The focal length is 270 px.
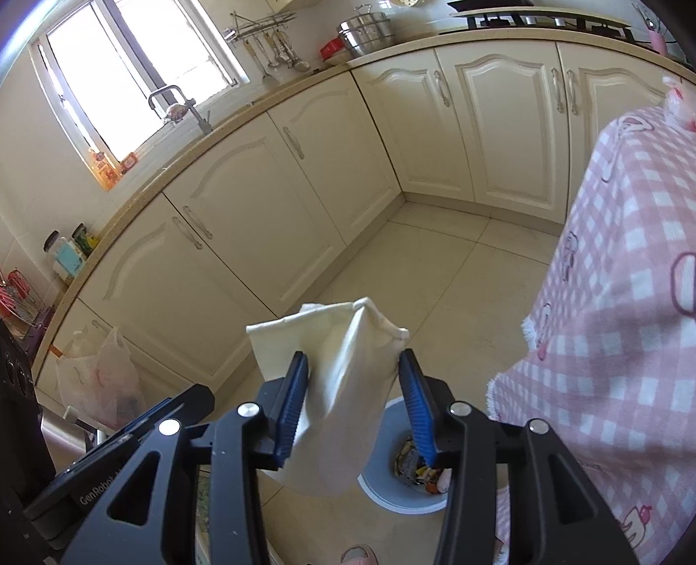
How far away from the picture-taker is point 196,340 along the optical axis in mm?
859

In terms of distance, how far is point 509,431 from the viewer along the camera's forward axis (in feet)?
0.20

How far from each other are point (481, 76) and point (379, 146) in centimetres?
60.3

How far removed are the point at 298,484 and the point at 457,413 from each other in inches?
2.75

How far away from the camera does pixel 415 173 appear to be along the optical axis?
1.17 meters

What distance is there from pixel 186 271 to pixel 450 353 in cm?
87.5

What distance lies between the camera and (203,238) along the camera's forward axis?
775 mm

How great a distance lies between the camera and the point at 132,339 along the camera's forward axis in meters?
0.69

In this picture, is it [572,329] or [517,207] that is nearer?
[572,329]

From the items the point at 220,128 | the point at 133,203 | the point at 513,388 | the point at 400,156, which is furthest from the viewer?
the point at 400,156

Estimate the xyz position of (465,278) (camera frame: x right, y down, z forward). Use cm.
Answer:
(42.8, -1.8, 93.1)

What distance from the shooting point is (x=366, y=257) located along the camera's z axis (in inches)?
48.15

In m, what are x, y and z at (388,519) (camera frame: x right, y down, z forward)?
(0.107, 0.639, 0.521)

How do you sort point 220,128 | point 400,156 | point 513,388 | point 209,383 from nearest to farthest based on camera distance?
1. point 513,388
2. point 220,128
3. point 209,383
4. point 400,156

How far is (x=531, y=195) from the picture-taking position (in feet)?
2.66

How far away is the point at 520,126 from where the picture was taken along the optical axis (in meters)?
0.64

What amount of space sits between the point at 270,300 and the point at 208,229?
14.75 inches

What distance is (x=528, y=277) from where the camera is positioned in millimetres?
809

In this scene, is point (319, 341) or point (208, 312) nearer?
point (319, 341)

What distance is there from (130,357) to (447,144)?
1407 mm

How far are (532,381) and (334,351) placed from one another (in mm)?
181

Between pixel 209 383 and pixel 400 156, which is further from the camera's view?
pixel 400 156

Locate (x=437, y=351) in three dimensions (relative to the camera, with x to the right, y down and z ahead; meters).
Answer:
(0.281, 0.217, 0.805)
